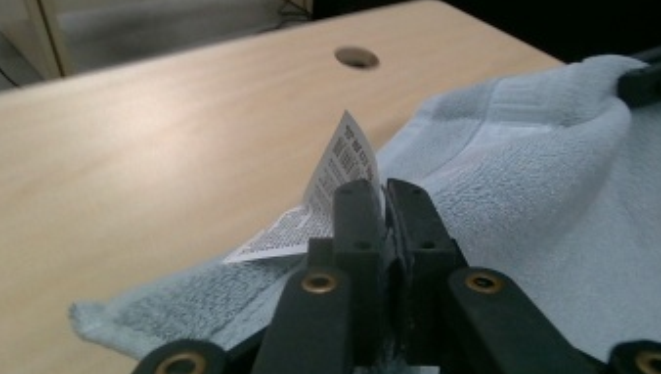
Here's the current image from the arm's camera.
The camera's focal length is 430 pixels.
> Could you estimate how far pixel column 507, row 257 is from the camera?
19.5 centimeters
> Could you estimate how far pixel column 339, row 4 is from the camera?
145.9 centimeters
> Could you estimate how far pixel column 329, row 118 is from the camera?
37.0 centimeters
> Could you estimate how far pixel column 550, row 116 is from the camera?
25.6 centimeters
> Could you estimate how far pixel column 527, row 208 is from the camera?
19.1 centimeters
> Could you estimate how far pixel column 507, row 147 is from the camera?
20.5 centimeters
